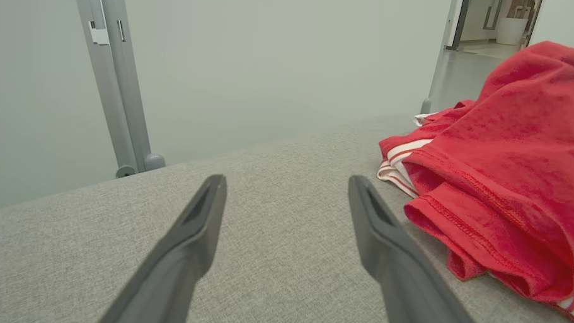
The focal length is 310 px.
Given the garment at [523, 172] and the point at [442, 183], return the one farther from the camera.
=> The point at [442, 183] is farther.
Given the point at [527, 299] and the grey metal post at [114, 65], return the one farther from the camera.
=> The grey metal post at [114, 65] is farther.
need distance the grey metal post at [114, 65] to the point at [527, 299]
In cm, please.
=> About 64.0 cm, straight-line.
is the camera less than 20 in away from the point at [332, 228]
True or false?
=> True
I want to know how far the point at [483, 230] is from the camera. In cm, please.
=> 21.1 cm or so.
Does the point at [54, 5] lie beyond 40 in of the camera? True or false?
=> False
